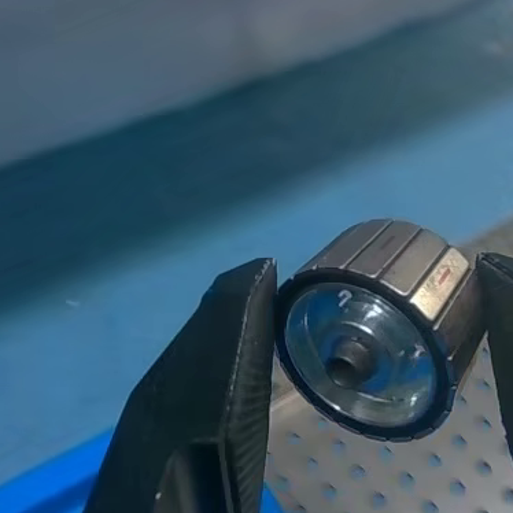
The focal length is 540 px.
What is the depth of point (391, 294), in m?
0.092
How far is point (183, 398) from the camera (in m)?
0.066
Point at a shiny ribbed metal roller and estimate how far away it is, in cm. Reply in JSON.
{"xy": [380, 324], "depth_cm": 9.5}
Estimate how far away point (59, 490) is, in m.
0.166
